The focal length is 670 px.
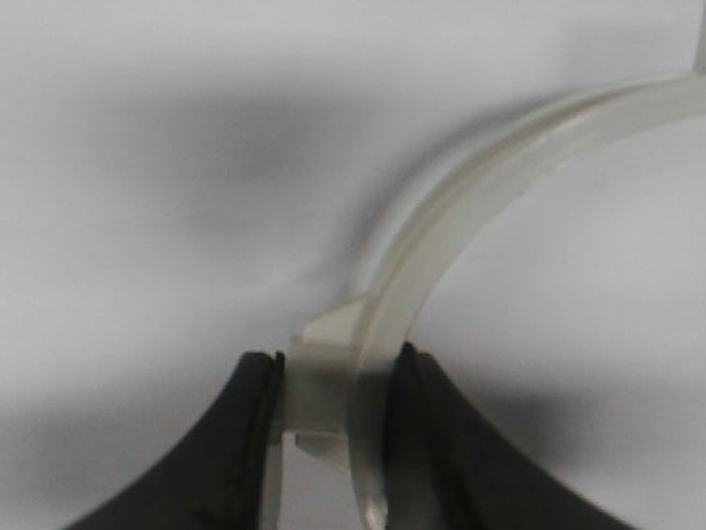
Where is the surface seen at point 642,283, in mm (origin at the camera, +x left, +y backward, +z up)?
(-72, -170, -4)

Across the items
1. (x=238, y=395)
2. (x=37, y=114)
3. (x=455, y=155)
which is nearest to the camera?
(x=238, y=395)

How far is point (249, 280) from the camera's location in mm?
150

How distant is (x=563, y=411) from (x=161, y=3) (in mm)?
134

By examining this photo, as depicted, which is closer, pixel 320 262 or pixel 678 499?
pixel 320 262

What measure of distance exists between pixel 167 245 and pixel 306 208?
3.2 cm

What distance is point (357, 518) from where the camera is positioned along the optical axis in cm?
16.2

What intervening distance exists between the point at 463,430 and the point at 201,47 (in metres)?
0.10

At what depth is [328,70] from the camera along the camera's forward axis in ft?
0.49

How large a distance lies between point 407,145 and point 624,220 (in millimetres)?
58

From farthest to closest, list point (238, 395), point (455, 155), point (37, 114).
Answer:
point (455, 155), point (37, 114), point (238, 395)

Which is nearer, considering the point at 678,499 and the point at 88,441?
the point at 88,441

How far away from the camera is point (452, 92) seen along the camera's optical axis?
0.16 m

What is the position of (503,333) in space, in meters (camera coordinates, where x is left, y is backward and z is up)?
(-0.036, -0.164, -0.017)

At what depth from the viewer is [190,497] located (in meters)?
0.07

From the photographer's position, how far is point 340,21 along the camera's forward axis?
0.487 ft

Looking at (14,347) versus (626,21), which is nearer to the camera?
(14,347)

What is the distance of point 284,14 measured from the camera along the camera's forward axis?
146 mm

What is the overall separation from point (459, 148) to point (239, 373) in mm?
78

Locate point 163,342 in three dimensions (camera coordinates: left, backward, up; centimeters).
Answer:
(4.2, -14.8, -1.7)

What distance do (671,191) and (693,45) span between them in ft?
0.12

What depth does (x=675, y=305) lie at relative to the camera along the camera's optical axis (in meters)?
0.17

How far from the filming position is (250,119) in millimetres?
147
